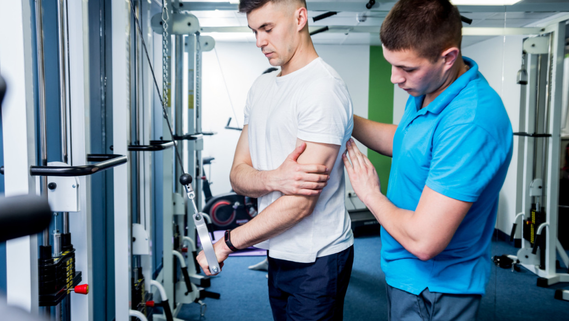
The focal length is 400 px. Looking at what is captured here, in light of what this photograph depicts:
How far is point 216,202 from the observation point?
421 centimetres

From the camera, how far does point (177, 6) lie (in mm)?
2590

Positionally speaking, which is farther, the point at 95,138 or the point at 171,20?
the point at 171,20

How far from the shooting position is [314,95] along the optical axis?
1.06 m

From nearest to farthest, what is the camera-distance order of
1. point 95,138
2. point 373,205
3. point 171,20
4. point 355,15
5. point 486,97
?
1. point 486,97
2. point 373,205
3. point 95,138
4. point 171,20
5. point 355,15

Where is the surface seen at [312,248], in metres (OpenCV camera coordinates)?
(0.08, 0.25, 1.13)

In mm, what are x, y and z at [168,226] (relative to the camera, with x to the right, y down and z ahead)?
(-714, 409, 2447)

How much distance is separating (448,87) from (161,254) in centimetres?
308

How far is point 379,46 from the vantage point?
16.0ft

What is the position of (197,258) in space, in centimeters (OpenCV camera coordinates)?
(-24, 28, 111)

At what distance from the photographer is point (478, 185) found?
0.84 meters

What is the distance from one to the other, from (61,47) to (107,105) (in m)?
1.21

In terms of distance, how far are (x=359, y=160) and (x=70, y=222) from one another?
0.87 meters

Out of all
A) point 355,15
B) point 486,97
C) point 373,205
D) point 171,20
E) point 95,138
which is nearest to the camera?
point 486,97

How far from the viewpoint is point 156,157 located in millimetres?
3285

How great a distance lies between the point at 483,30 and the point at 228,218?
293 centimetres

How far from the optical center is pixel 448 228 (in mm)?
870

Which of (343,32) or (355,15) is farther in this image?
(355,15)

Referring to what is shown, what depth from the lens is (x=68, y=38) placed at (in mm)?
1119

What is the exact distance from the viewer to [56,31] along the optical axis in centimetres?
170

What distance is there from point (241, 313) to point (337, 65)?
303cm

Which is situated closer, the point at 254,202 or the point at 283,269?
the point at 283,269

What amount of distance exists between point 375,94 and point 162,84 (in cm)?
314
